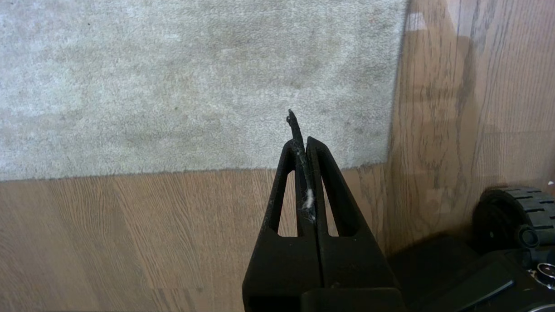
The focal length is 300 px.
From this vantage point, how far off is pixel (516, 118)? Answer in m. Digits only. 0.453
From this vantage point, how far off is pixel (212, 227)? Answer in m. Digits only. 0.559
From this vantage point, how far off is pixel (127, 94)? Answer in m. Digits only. 0.454
